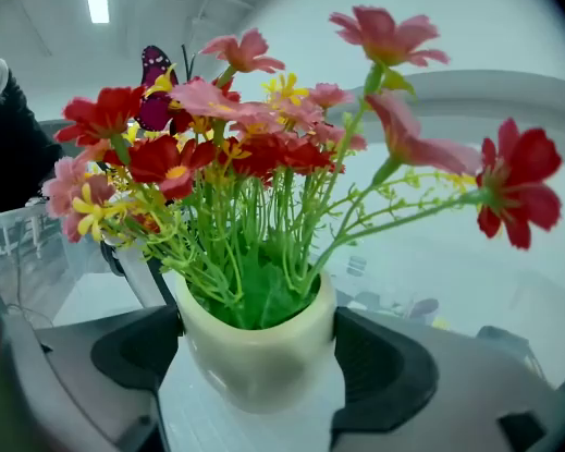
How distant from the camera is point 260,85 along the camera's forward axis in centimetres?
88.4

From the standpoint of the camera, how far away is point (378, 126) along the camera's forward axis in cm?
56.5

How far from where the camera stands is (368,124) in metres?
0.59

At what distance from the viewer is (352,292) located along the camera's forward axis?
2.111 ft

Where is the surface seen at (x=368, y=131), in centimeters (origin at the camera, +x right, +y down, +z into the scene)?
(35.9, -38.0, 59.6)

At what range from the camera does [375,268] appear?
1.978 feet

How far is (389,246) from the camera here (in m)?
0.57

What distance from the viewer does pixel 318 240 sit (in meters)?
0.81

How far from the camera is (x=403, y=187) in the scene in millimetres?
524

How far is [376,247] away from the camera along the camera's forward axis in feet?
1.98

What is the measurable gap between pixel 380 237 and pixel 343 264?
19.0 cm

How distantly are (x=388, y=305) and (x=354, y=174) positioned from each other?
52.4 centimetres

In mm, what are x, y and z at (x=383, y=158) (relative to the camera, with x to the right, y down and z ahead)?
(389, -252, 568)

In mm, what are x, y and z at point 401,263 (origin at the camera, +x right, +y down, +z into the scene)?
(426, 128, 532)
